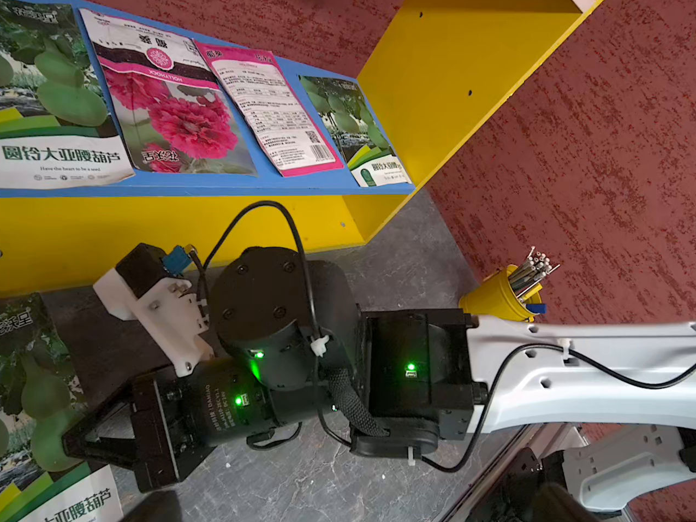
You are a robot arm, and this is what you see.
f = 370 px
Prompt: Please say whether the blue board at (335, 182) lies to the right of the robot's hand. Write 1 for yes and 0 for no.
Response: 0

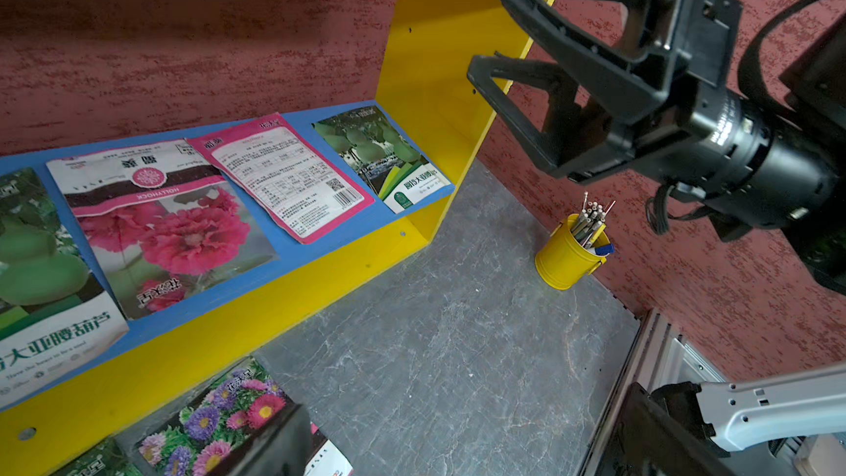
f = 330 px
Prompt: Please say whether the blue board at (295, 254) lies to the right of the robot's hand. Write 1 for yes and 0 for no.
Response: 0

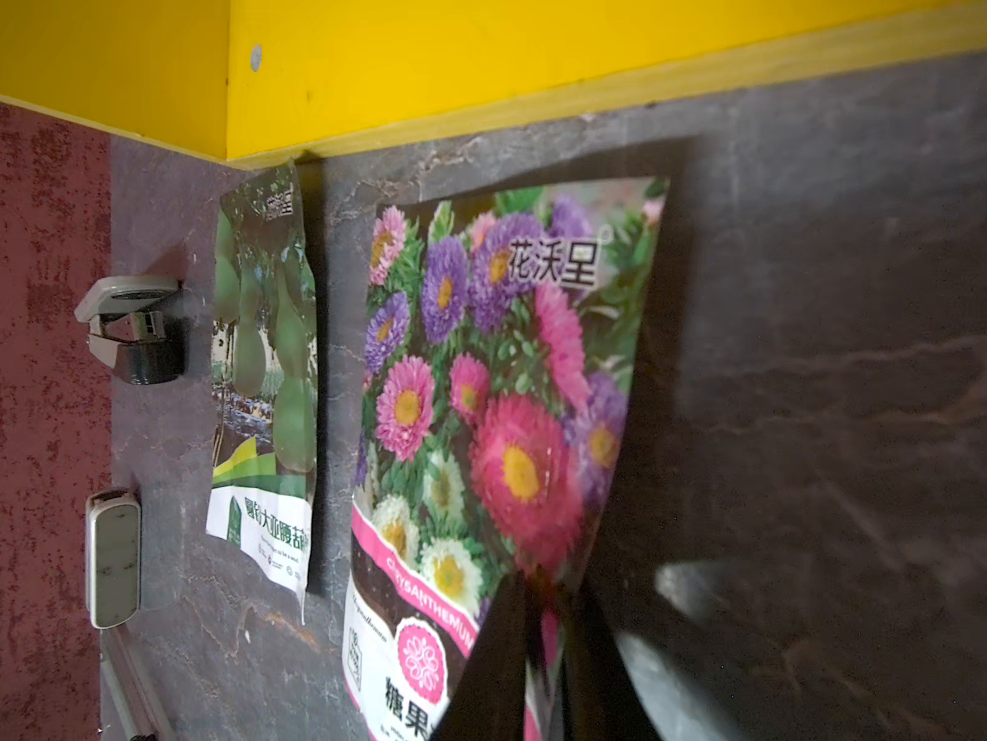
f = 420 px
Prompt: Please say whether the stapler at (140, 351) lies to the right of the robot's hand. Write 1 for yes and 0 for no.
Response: 0

